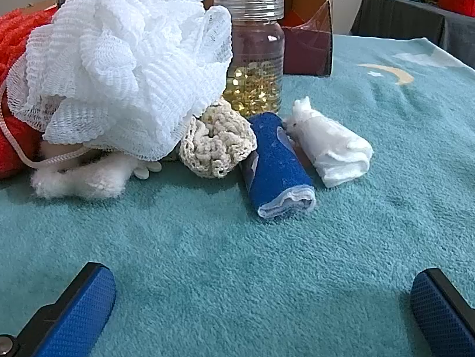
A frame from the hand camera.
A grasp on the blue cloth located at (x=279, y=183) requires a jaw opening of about 2.4 centimeters.
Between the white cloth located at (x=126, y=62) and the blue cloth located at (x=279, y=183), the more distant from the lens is the blue cloth.
